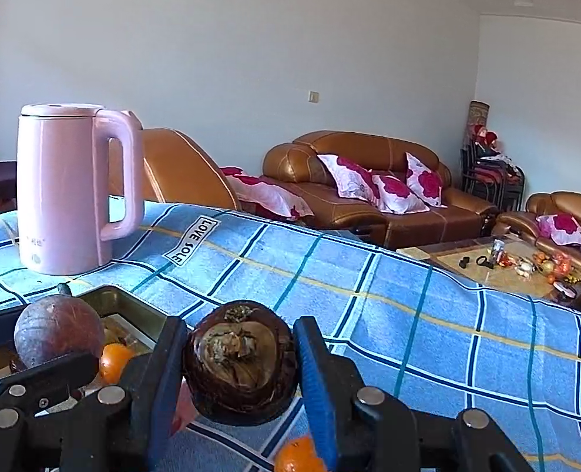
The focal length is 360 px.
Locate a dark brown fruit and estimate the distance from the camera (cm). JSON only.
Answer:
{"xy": [240, 369], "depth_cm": 9.8}

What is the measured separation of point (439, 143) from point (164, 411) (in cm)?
420.4

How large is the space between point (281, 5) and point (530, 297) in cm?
267.3

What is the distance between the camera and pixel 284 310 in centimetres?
39.9

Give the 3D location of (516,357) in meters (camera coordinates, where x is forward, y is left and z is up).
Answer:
(0.338, -0.263, -0.135)

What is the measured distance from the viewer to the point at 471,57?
12.180 feet

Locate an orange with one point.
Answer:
(114, 361)

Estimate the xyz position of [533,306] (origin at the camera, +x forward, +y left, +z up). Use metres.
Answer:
(0.382, -0.316, -0.089)

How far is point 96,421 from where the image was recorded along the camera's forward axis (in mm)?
58

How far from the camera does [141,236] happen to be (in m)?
0.503

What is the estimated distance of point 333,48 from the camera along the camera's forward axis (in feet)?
8.849

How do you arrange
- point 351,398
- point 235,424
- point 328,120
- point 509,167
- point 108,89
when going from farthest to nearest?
point 509,167 > point 328,120 > point 108,89 > point 235,424 > point 351,398

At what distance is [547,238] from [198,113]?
3.034 metres

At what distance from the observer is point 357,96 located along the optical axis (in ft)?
9.777

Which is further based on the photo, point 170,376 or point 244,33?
point 244,33

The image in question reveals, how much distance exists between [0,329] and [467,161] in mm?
4208

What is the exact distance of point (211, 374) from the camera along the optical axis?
0.097 meters

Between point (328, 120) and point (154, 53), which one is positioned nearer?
point (154, 53)

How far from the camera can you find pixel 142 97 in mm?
2055
